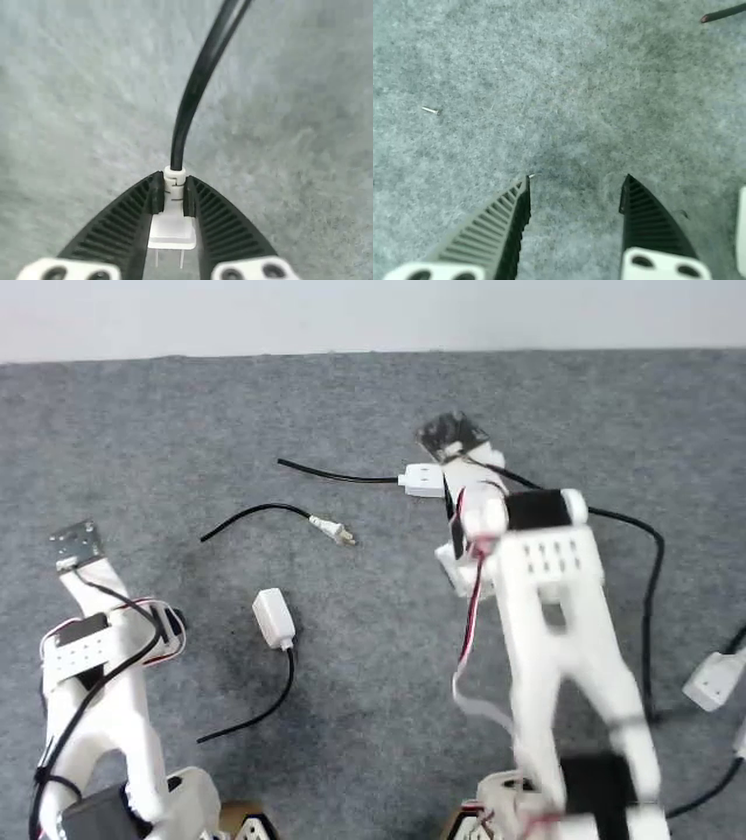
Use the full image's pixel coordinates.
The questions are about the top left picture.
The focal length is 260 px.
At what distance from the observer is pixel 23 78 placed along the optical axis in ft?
0.62

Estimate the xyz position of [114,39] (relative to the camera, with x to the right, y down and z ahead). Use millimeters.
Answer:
(-55, -71, 187)

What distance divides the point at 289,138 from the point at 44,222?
0.21 metres

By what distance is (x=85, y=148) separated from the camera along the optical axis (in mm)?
205

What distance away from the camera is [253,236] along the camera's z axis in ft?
0.29

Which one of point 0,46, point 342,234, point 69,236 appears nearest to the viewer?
point 0,46

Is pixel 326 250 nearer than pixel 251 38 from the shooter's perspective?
No

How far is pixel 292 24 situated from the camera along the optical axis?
19.6 cm

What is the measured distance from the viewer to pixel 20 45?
18.3cm

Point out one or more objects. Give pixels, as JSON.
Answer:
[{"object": "white two-prong plug", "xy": [170, 227]}]

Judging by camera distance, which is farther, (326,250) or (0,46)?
(326,250)

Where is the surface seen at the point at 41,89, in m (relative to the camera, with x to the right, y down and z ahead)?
(-0.110, -0.037, 0.192)

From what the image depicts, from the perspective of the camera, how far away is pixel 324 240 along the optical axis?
0.24 meters

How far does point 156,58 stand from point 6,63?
0.11 meters

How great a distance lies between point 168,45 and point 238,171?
0.11m

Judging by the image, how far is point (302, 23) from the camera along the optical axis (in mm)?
197

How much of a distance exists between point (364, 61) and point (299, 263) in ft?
0.60

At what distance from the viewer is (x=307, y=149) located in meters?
0.22
